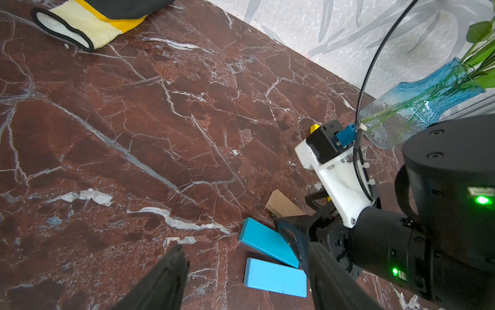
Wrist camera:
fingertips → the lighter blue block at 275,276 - 0.165 meters
